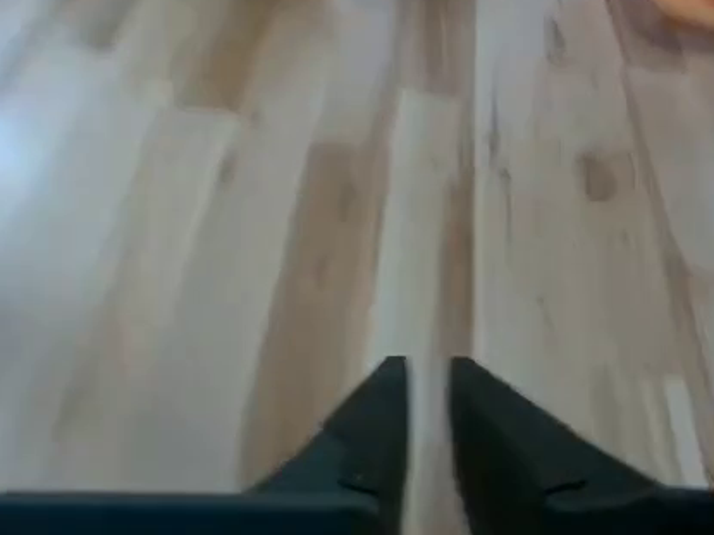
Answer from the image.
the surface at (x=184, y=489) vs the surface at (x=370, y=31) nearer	the surface at (x=184, y=489)
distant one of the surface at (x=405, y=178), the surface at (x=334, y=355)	the surface at (x=405, y=178)
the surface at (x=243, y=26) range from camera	36.6 cm
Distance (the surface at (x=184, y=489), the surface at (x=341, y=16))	30.4 cm
